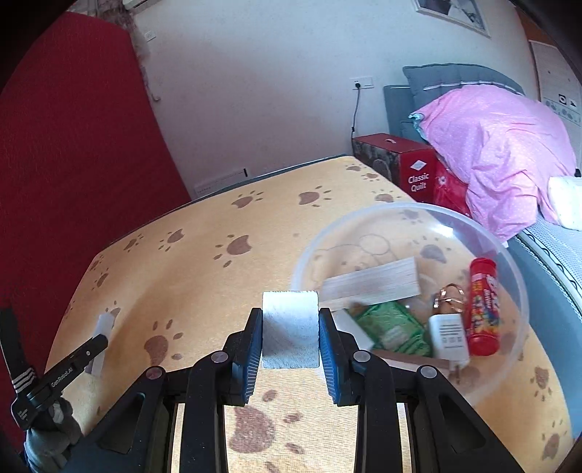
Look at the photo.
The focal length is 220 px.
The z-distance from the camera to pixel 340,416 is 13.0 centimeters.
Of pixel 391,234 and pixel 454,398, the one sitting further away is pixel 391,234.
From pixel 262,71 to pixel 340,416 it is 159.7 centimeters.
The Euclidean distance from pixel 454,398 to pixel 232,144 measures 157.7 centimeters.
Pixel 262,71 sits 105.2 centimeters from the camera.
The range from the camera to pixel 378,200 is 31.8 centimeters.
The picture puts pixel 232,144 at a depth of 133.2 centimeters.
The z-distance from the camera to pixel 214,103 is 113.4 centimeters.
